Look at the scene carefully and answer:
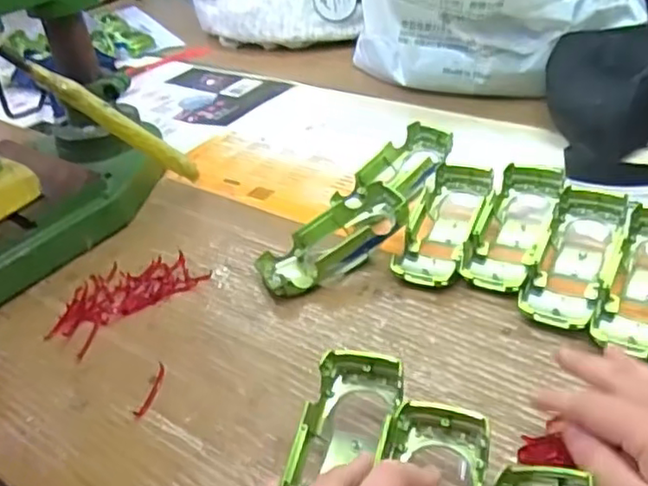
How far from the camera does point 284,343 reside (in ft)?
1.590

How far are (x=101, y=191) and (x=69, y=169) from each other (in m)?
0.055

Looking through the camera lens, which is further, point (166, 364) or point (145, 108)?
point (145, 108)

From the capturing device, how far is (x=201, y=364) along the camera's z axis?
0.476m

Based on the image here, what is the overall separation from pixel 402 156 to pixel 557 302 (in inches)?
9.33

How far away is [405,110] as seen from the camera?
80.4 cm

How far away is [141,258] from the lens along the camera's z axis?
0.592 m

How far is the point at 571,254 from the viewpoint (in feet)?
1.710

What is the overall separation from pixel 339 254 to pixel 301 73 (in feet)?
1.676

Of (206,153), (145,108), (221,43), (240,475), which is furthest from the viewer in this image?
(221,43)

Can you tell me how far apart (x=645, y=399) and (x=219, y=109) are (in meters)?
0.664

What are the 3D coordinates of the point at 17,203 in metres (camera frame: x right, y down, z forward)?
(-0.269, -0.035, 0.589)

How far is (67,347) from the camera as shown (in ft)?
1.677

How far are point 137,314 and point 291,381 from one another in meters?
0.151

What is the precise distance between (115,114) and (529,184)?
373 millimetres

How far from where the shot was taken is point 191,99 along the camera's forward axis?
0.904m

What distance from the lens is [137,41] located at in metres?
1.098

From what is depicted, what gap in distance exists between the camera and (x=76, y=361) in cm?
50.1

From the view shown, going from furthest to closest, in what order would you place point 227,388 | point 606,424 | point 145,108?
point 145,108
point 227,388
point 606,424

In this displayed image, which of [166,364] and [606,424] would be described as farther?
[166,364]

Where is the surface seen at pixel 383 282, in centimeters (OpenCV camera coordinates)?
(4.8, 3.1, 53.1)

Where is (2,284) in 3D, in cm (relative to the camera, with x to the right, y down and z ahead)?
(-27.1, 3.5, 56.6)

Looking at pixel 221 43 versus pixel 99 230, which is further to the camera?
pixel 221 43
